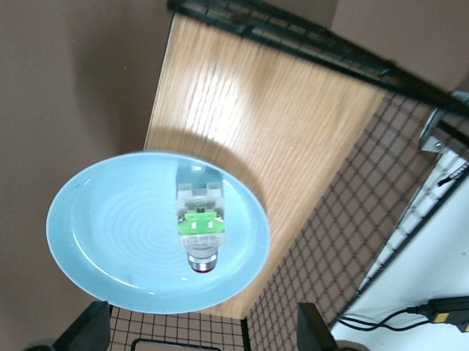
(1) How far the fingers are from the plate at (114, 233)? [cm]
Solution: 15.1
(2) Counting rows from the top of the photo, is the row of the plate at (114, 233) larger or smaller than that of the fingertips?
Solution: smaller
